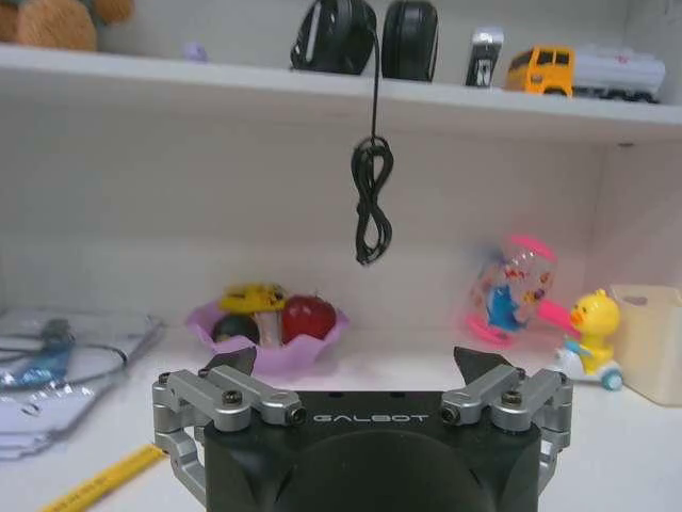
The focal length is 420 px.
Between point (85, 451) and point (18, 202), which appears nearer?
point (85, 451)

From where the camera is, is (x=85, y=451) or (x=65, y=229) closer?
(x=85, y=451)

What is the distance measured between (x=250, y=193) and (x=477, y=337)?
44.9cm

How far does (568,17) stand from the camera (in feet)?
2.210

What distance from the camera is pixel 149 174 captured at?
0.650 meters

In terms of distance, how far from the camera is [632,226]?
2.219 feet

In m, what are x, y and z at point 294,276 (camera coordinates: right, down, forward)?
(-0.067, 0.028, 0.681)

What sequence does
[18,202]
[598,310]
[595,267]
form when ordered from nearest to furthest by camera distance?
[598,310] < [18,202] < [595,267]

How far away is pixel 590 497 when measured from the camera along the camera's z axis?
383 millimetres

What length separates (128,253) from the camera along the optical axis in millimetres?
662

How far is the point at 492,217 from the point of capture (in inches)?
27.43

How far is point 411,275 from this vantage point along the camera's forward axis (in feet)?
2.291

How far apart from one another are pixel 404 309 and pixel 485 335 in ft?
0.464

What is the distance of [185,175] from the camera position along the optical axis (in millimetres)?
653

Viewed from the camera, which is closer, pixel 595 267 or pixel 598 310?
pixel 598 310

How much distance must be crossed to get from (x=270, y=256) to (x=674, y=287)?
61.0 centimetres

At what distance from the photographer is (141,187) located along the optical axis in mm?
652

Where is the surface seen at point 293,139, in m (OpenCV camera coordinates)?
(-0.067, -0.192, 0.663)

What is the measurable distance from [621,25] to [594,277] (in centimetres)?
42.3

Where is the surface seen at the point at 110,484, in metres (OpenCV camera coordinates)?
(-0.195, 0.194, 0.357)

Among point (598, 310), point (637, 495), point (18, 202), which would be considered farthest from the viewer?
point (18, 202)

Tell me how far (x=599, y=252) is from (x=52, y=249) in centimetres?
91.4

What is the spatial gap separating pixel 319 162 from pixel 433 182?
190 mm
